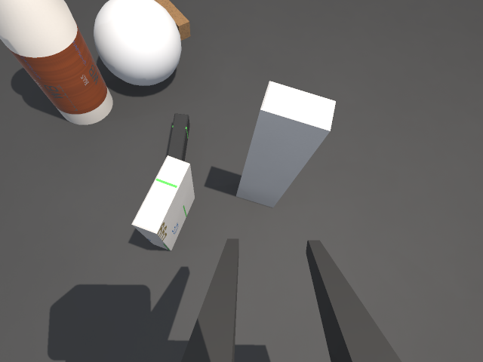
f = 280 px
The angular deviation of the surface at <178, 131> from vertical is 90°.
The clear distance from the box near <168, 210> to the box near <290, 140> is 32 mm.
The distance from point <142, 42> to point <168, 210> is 129 mm.
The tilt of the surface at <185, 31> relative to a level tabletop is 90°.
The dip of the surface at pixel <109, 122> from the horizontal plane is 0°.
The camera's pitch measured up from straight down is 23°.
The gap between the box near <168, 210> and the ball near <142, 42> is 89 mm.
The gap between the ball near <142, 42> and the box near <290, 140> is 101 mm.
